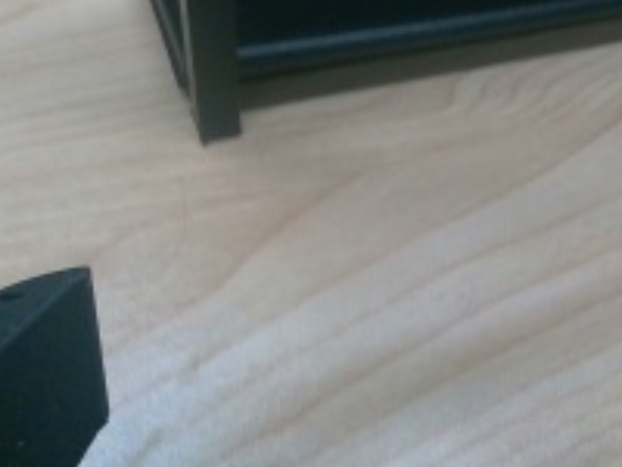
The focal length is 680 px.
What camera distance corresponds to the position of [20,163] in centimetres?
11.4

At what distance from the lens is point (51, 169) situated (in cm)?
11.3

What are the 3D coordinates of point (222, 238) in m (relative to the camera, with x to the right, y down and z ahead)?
(-0.013, 0.001, 0.104)

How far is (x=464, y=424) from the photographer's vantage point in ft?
0.28

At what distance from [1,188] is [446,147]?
74mm

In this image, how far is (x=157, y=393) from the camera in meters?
0.09

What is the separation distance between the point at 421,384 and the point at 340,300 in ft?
0.06

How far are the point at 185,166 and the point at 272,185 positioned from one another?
0.049 ft

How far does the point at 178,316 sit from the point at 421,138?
5.4cm

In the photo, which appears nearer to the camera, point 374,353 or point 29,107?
point 374,353

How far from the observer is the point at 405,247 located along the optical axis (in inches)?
4.10

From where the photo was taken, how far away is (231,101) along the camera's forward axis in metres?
0.11

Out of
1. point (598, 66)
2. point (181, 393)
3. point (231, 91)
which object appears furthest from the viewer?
point (598, 66)

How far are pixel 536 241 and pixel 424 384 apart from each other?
0.03m

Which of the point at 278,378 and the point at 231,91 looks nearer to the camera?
the point at 278,378

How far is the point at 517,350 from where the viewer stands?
0.09m

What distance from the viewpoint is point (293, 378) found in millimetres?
89

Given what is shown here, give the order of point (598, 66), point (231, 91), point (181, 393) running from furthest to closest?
point (598, 66) → point (231, 91) → point (181, 393)

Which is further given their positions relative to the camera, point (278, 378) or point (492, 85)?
point (492, 85)

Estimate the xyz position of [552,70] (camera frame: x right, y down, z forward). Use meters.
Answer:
(0.050, -0.034, 0.136)

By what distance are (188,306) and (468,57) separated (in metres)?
0.08

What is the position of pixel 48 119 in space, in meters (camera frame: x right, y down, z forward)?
(-0.045, -0.020, 0.121)

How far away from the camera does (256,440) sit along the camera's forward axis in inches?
3.29
